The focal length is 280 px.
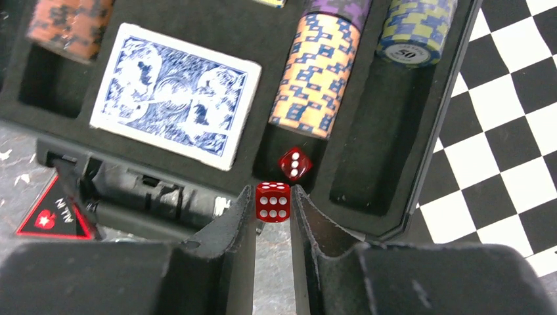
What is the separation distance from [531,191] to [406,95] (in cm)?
14.3

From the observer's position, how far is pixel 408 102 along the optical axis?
20.2cm

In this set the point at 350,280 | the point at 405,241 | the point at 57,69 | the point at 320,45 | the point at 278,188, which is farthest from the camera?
the point at 405,241

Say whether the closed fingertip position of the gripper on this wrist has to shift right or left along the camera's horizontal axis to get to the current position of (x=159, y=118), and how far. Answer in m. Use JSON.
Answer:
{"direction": "left", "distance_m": 0.070}

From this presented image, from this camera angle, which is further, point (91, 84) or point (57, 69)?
point (57, 69)

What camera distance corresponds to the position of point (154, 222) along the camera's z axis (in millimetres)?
209

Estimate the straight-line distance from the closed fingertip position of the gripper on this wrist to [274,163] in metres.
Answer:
0.05

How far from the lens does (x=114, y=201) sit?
212 millimetres

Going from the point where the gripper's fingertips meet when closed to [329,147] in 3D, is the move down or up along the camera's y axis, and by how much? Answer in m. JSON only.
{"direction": "up", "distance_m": 0.024}

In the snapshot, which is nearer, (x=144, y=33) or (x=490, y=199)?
(x=144, y=33)

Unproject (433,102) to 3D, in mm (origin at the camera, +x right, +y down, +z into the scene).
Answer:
(101, -36, 182)

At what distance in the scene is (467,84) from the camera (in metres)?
0.23

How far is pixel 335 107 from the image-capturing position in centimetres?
16.9

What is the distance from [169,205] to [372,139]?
0.539 ft

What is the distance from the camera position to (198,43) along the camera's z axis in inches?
6.97

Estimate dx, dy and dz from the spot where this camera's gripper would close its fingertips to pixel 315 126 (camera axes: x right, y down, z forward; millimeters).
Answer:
(24, -35, 14)

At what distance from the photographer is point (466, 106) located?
23.3 centimetres

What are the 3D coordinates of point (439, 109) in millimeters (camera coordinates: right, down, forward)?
(105, -32, 182)

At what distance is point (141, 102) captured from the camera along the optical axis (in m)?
0.17

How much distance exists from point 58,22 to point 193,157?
0.355 ft

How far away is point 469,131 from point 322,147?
14.0cm

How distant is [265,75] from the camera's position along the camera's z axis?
178 mm

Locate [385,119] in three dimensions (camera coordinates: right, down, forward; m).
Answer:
(0.078, -0.028, 0.204)

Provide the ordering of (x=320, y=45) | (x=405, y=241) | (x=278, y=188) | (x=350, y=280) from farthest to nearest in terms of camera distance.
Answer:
1. (x=405, y=241)
2. (x=320, y=45)
3. (x=278, y=188)
4. (x=350, y=280)

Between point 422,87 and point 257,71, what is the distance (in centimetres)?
11.2

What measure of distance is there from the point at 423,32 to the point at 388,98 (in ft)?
0.17

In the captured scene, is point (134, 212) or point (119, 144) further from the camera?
point (134, 212)
